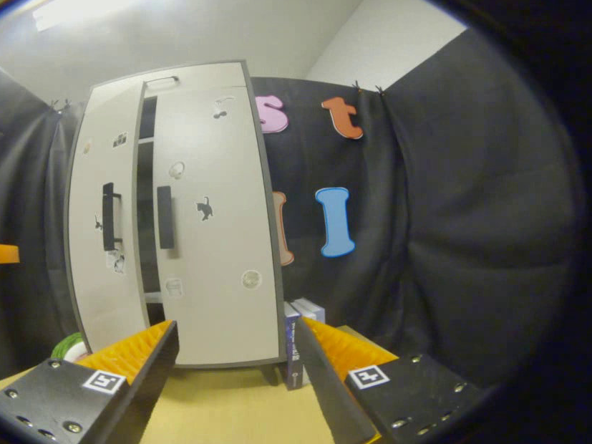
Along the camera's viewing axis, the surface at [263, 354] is 47 cm out.
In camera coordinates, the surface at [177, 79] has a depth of 51 cm.
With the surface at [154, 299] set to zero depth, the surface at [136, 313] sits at -6 cm.
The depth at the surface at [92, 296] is 36 cm.
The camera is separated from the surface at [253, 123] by 52 cm.
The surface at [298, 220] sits 92 cm from the camera.
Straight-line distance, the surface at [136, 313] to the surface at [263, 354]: 32 cm.
